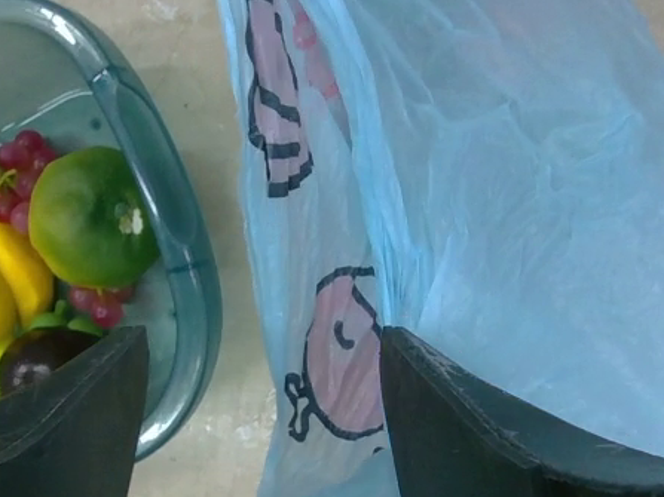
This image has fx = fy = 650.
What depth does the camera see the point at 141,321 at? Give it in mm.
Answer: about 385 mm
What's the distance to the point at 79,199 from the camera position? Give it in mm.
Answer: about 302 mm
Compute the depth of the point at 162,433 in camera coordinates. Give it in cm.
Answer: about 29.6 cm
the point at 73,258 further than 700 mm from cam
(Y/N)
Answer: N
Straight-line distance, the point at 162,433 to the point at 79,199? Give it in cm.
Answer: about 11.9 cm
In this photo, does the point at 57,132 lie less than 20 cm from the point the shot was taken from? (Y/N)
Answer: N
